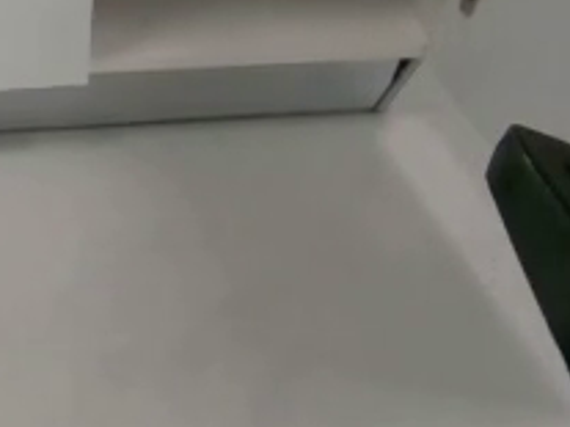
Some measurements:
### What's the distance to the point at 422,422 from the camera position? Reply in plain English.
It's roughly 860 mm from the lens.

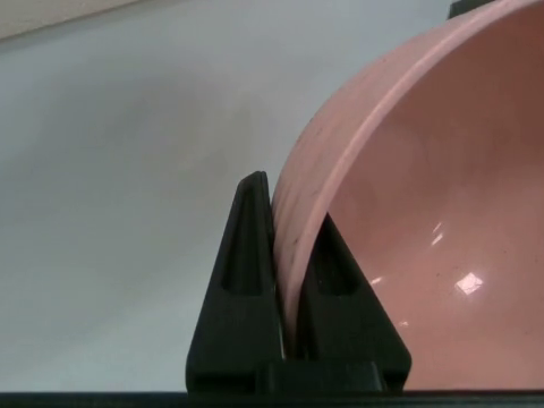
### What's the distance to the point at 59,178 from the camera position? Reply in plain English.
It's roughly 143 mm from the lens.

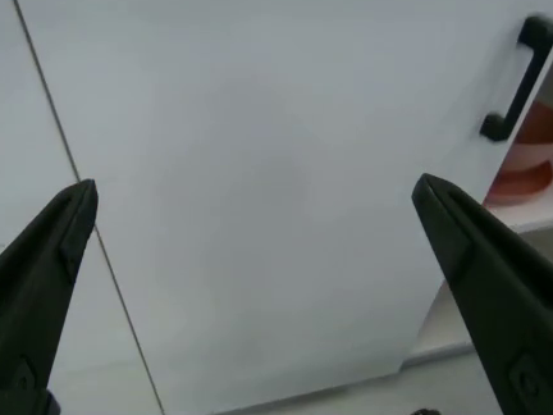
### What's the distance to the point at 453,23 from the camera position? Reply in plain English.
It's roughly 308 mm from the lens.

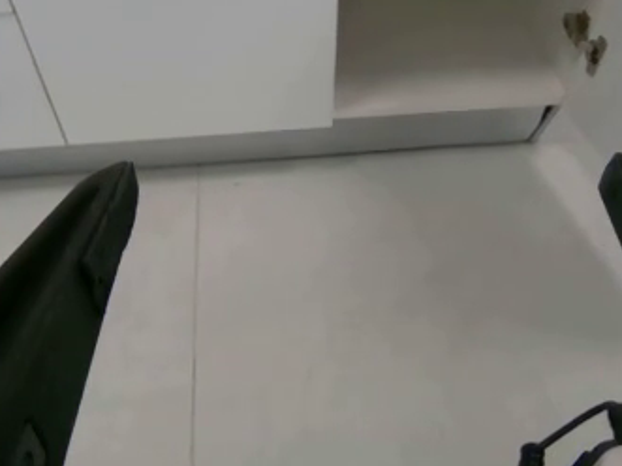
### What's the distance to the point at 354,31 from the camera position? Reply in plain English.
It's roughly 1052 mm from the lens.

